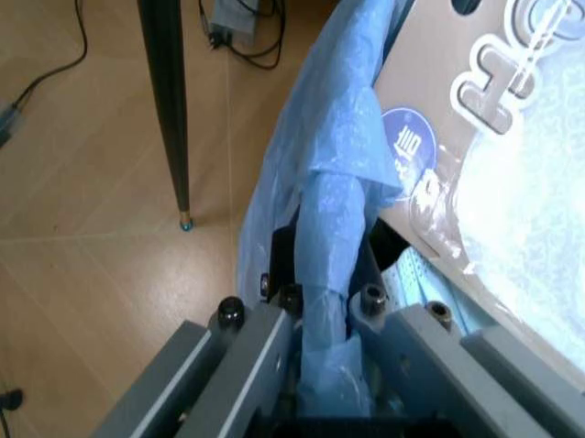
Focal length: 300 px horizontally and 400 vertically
Question: Determine the distance from the point at (66, 84) to the point at (82, 205). I need it in inches. Roughly is fine.
Answer: 10 inches.

Question: Where along the depth axis is the point at (50, 361), counting from the camera, in inches? Roughly is fine.
Answer: 26 inches.

Question: Need the closer of the point at (66, 84) and the point at (27, 392) to the camera.
Answer: The point at (27, 392).

